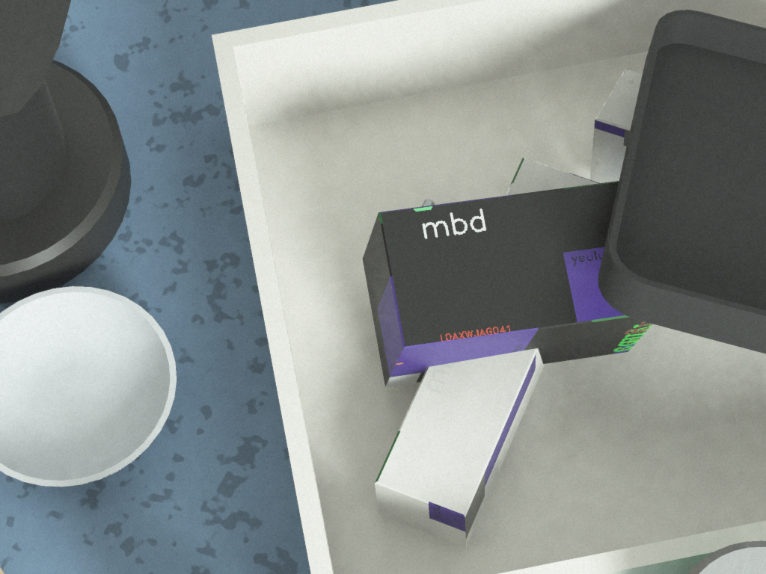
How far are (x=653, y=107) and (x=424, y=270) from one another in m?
0.143

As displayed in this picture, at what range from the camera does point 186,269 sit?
1.016m

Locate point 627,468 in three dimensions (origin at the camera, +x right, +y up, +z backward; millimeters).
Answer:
(112, -84, -954)

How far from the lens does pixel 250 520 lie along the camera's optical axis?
95.4cm

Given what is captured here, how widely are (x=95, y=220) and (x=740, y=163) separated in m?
0.306

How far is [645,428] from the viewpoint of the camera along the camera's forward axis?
0.963 metres

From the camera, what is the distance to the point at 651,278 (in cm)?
88.2

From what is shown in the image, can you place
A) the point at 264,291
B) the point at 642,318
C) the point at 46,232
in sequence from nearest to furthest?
the point at 642,318
the point at 264,291
the point at 46,232

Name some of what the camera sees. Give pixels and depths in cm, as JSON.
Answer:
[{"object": "box", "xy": [494, 281], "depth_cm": 90.8}]

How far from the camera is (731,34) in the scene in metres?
0.989

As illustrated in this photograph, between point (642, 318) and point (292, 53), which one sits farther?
point (292, 53)

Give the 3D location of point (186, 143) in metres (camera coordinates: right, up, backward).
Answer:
(-0.099, 0.073, -1.049)

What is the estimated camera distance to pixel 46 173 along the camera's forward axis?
984 mm

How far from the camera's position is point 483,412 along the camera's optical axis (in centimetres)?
92.6

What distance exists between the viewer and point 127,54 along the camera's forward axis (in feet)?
3.527

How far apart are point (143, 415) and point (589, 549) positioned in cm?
21.7

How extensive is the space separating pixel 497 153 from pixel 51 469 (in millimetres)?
269

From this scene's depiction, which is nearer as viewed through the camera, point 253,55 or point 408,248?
point 408,248
